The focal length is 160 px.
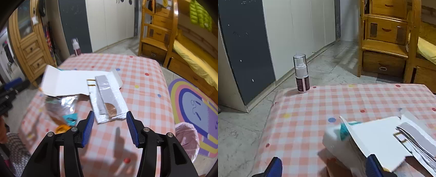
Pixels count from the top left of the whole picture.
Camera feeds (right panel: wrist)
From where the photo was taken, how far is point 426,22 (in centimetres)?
198.7

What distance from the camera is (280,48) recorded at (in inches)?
50.91

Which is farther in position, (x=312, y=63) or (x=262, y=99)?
(x=312, y=63)

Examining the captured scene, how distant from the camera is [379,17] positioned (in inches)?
56.29

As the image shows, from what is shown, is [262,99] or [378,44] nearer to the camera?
[262,99]

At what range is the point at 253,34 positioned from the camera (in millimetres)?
966

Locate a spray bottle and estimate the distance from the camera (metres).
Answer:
(301,73), 0.385 metres

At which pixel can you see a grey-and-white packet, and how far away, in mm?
(423, 145), 215 mm

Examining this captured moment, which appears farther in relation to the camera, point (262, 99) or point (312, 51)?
point (312, 51)

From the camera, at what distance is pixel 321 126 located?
11.55 inches

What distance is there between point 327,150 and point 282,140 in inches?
3.35

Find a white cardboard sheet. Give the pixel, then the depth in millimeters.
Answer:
(375,139), 206 millimeters

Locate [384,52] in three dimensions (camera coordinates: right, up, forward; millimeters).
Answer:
(485, 323, 1276)

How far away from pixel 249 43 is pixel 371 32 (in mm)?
1147

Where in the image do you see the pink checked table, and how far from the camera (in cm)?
[298,127], 29.3 cm

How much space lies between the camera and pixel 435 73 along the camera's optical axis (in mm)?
1107

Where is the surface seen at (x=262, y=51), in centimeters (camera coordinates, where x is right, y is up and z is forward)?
(-46.7, 28.9, 108.2)

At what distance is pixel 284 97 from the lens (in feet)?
1.30

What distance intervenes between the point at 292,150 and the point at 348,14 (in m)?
2.70

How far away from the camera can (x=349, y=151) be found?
0.613 feet

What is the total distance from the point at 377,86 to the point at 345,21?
8.081ft
